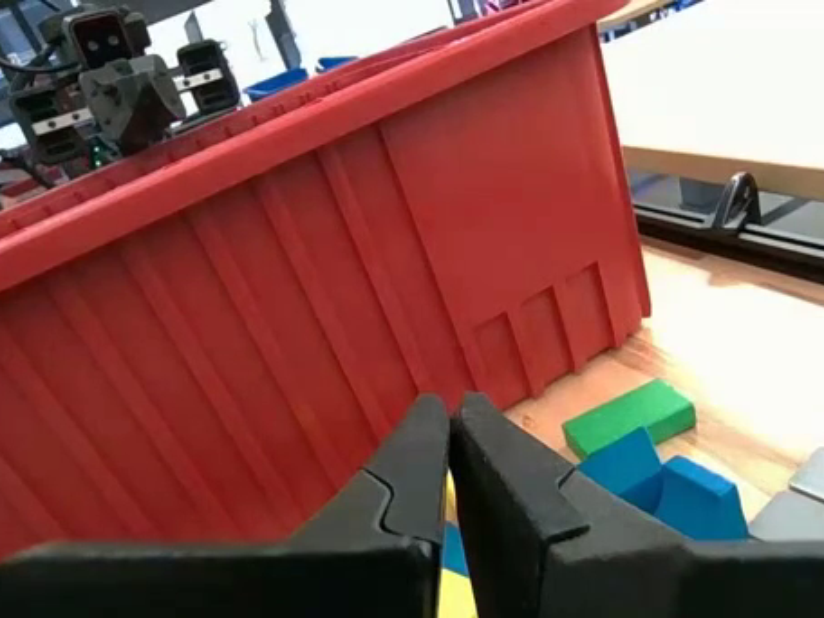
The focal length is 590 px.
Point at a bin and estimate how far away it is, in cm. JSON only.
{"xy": [131, 364], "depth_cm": 24.3}
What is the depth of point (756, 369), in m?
0.319
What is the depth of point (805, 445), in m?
0.267
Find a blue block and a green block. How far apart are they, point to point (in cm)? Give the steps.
Blue block: pixel (702, 512), depth ≈ 23.5 cm
Green block: pixel (653, 407), depth ≈ 30.4 cm
Difference in the image plane ≈ 3.4 cm
Depth difference = 30.4 - 23.5 = 6.9 cm
Distance = √(difference in the image plane² + depth difference²) = √(3.4² + 6.9²) = 7.7 cm
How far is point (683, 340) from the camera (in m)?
0.363
